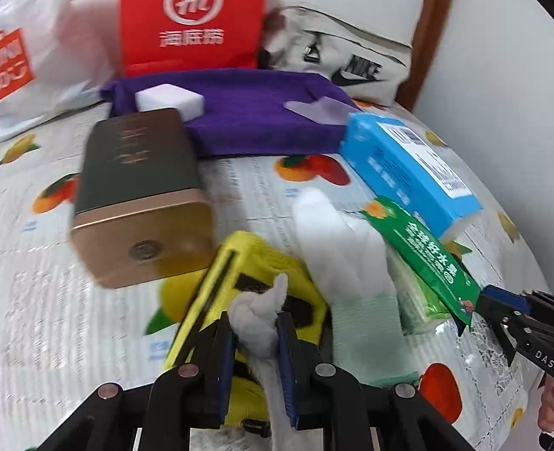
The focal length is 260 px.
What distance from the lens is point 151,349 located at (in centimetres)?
12.6

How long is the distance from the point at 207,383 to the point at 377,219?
0.153 m

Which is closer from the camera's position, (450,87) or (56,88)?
(56,88)

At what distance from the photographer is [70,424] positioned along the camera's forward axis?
0.123 ft

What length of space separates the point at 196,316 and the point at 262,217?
4.08 inches

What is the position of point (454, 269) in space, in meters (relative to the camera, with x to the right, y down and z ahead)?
(0.138, 0.030, 0.168)

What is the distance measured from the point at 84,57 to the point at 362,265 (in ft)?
1.407

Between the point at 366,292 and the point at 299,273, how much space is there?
0.132 feet

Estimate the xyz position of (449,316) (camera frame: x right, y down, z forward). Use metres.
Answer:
(0.126, 0.060, 0.151)

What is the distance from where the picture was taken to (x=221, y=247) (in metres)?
0.155

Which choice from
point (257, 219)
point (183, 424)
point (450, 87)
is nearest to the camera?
point (183, 424)

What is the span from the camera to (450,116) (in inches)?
22.48

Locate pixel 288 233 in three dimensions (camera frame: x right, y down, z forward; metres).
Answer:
(0.009, 0.006, 0.207)

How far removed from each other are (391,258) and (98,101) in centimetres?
43.9

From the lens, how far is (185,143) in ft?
0.522

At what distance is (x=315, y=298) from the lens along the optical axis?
0.142 m

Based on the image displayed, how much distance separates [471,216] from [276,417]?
0.242 metres

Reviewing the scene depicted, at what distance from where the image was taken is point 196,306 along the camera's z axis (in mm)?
135

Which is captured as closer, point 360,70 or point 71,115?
point 71,115

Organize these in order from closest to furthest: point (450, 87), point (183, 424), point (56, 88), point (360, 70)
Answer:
point (183, 424) → point (56, 88) → point (360, 70) → point (450, 87)

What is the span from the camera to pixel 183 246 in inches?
5.73

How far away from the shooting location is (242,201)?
0.220 meters

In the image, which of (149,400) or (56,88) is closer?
(149,400)
